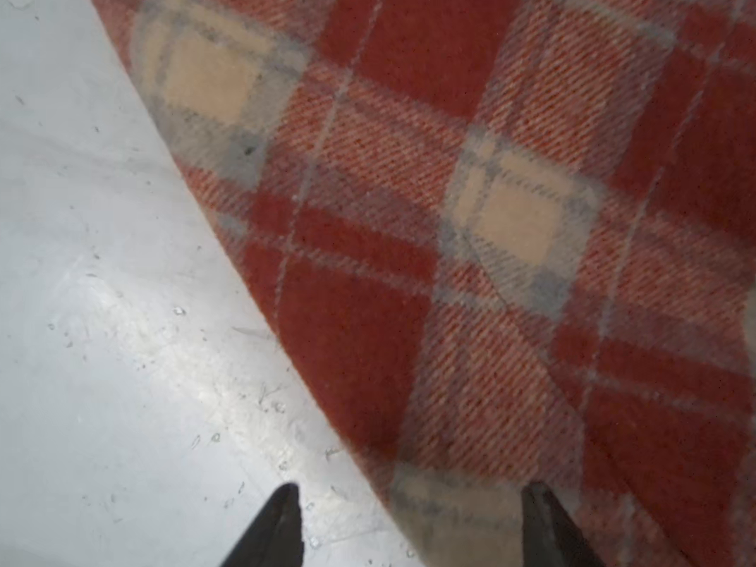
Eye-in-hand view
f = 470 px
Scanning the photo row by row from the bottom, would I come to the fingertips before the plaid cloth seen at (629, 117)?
yes

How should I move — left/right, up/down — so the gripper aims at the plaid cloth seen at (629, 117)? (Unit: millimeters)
right by 60 millimetres; up by 57 millimetres

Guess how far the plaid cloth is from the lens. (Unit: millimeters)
roughly 133 millimetres

